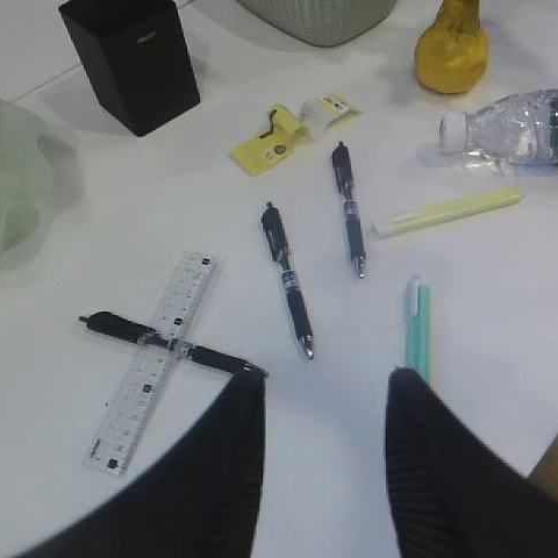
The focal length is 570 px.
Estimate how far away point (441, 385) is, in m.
0.38
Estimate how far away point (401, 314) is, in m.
0.41
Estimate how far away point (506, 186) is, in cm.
47.4
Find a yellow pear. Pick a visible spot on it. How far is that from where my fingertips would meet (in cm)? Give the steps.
Where the fingertips would meet: at (325, 410), depth ≈ 12.0 cm
Yellow pear: at (451, 51), depth ≈ 51.0 cm
Forward = object depth - fingertip depth = 51.0 - 12.0 = 39.0 cm
Right of the fingertips ≈ 11.9 cm
Down from the fingertips ≈ -21.6 cm
Distance = √(forward² + right² + down²) = √(39.0² + 11.9² + (-21.6)²) = 46.1 cm
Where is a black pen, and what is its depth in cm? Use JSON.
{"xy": [273, 229], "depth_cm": 45.5}
